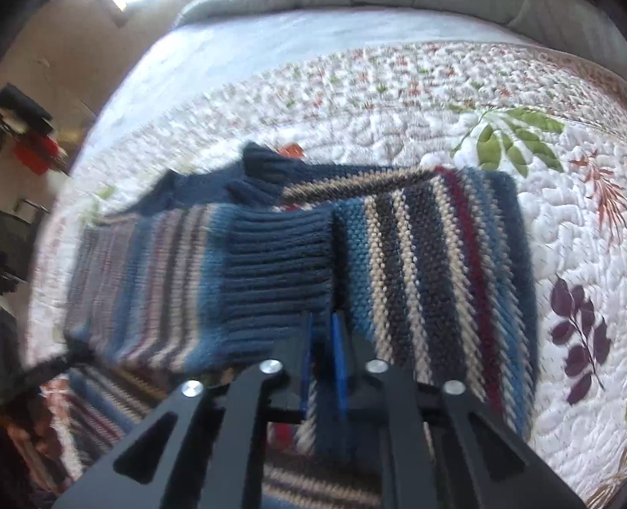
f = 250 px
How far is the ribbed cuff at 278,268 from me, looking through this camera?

About 14.4 cm.

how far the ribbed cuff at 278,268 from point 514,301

About 13.0 cm.

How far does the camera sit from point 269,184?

About 19.4 cm.

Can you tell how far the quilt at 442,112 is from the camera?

About 18.0 cm.

